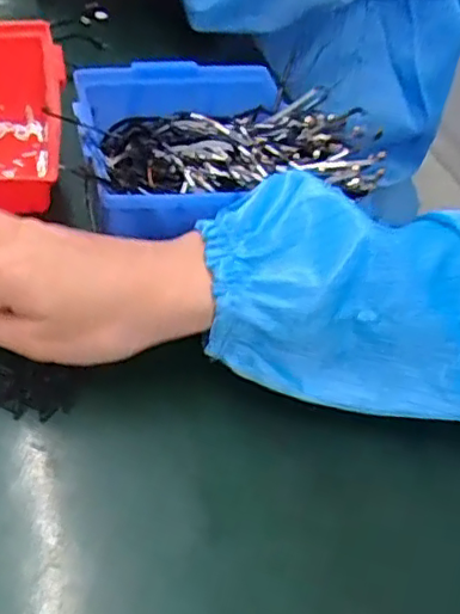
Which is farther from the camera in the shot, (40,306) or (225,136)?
(225,136)

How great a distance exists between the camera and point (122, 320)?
0.277 meters

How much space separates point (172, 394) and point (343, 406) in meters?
0.077

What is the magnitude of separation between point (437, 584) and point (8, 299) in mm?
209

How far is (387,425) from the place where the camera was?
0.307m

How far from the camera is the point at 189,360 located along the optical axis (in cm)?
31.6

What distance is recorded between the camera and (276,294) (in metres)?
0.280

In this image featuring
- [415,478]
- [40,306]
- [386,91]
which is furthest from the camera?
[386,91]

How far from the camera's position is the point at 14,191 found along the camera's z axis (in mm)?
352

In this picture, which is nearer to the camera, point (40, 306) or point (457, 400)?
point (40, 306)

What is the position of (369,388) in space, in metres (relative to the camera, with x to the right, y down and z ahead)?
(0.060, 0.037, 0.301)

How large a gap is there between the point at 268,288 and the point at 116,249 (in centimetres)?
6.8

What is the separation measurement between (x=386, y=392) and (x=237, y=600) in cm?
11.1

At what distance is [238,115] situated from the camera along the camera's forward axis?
0.413 meters

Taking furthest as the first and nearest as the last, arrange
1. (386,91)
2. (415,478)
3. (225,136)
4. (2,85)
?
(386,91), (2,85), (225,136), (415,478)

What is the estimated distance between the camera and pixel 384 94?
701 millimetres

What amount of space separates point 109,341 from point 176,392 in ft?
0.147

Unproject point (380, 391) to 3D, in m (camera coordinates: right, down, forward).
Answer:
(0.064, 0.038, 0.302)

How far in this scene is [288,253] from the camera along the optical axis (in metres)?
0.286

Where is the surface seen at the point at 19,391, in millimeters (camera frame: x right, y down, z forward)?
(-97, 39, 294)

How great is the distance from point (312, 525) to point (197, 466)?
0.174 feet

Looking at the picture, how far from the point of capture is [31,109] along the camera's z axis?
0.450 metres

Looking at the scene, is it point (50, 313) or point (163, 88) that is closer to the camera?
point (50, 313)
